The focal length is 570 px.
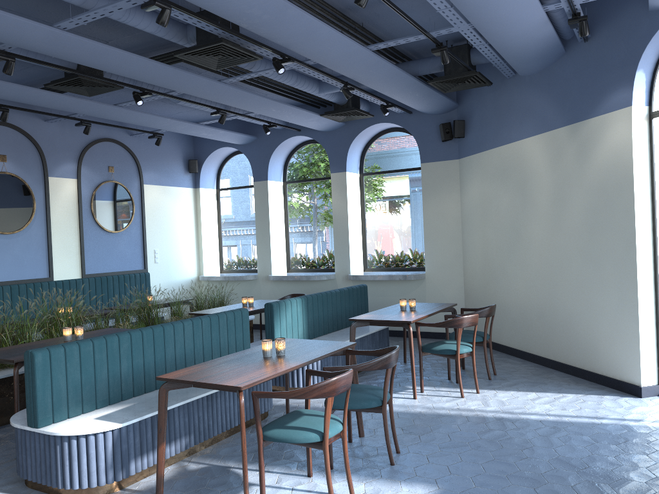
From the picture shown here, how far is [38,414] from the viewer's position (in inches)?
144

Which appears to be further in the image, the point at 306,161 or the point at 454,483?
the point at 306,161

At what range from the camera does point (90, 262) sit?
8947 millimetres

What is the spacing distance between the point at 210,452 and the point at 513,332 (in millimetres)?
4378

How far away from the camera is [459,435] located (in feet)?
14.7

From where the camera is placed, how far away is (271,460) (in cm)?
413

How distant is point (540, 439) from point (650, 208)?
2468 millimetres

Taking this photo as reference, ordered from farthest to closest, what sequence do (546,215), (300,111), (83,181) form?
(83,181) > (300,111) > (546,215)

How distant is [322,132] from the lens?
9.57 m

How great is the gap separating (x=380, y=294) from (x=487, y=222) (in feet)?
7.32

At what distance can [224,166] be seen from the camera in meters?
11.3

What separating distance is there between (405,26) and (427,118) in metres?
2.46

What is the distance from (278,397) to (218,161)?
852cm

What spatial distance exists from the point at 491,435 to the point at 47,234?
6.84 metres

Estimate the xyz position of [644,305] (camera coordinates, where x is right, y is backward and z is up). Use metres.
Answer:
(2.90, -5.26, -0.54)

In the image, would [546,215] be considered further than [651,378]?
Yes

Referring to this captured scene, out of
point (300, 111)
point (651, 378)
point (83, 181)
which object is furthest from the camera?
point (83, 181)

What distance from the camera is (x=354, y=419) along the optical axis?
16.3ft

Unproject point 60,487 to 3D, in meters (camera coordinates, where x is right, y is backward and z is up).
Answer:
(-1.70, -3.60, -1.52)

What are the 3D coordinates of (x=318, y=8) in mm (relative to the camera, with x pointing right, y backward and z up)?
(-103, -5512, 2309)

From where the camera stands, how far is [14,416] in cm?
395

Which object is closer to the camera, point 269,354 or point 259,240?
point 269,354

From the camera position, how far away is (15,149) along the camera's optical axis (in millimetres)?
7963
